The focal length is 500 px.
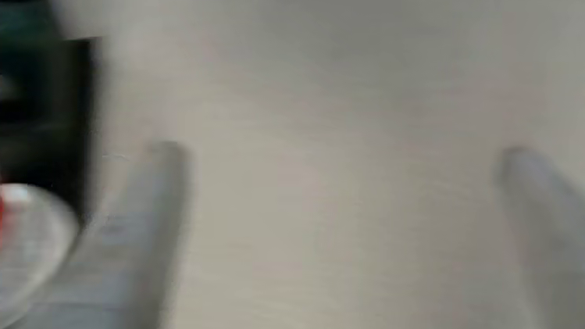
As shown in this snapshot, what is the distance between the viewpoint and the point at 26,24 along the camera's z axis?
33.6 cm

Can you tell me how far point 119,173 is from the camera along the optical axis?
0.348 meters

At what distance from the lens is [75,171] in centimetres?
35.0

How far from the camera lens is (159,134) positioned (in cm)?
36.4

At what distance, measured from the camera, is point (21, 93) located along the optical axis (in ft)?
1.095

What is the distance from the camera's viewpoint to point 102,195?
0.339 m

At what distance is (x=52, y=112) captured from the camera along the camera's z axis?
0.325 m
